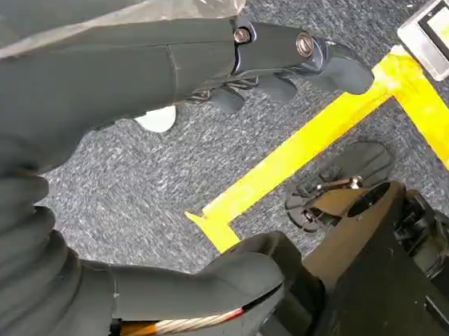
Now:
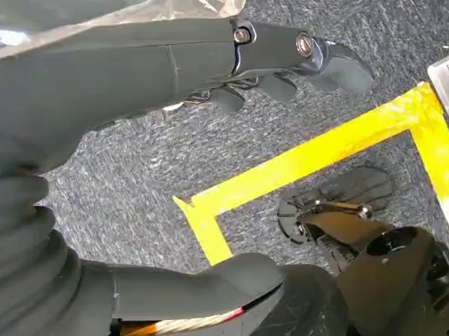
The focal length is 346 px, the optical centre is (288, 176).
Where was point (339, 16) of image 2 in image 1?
[300, 2]
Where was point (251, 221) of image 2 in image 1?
[263, 220]
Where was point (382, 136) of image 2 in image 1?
[369, 109]
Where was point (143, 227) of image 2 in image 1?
[165, 247]
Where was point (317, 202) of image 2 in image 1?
[319, 186]
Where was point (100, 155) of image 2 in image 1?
[111, 188]
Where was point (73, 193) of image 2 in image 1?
[96, 230]
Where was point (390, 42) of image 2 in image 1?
[354, 15]
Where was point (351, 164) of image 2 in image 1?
[346, 143]
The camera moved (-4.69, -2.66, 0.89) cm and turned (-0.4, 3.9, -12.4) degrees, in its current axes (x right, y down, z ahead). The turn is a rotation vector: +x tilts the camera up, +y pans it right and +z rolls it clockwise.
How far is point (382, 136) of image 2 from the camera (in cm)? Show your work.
Match in image 1: (369, 109)
Lens distortion: small
Without the rotation = (369, 109) rotated by (0.4, -3.9, 12.4) degrees = (357, 124)
Parallax in x = 357 - 382 = -25 px
Pixels from centre = 357 - 288 = 69 px
Depth = (focal length · move right - pixels from centre · move ahead) / parallax = (346 · (-4.69) - 69 · 0.89) / (-25) = (-1622.74 - 61.41) / (-25) = -1684.15 / (-25) = 67.4 cm
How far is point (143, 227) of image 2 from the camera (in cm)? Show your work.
Match in image 1: (165, 247)
Lens distortion: small
Without the rotation = (165, 247) rotated by (0.4, -3.9, 12.4) degrees = (125, 215)
Parallax in x = 125 - 143 = -18 px
Pixels from centre = 125 - 288 = -163 px
Depth = (focal length · move right - pixels from centre · move ahead) / parallax = (346 · (-4.69) - (-163) · 0.89) / (-18) = (-1622.74 - (-145.07)) / (-18) = -1477.67 / (-18) = 82.1 cm
